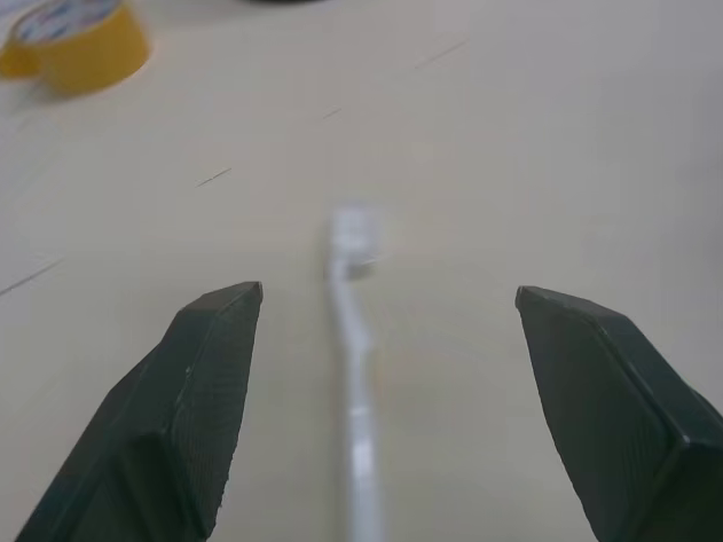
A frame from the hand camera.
depth at the point at (553, 303) (cm): 8.5
which farther the point at (612, 395) vs the point at (351, 355): point at (351, 355)
direct distance the point at (551, 389)–the point at (351, 355) (cm): 8.8
the point at (228, 354) range from camera (cm): 7.8
camera depth of the point at (551, 389) (cm): 8.5
the point at (549, 384) depth (from camera) (cm): 8.6
3D distance between the point at (228, 354) and the point at (256, 297) (cm): 2.2
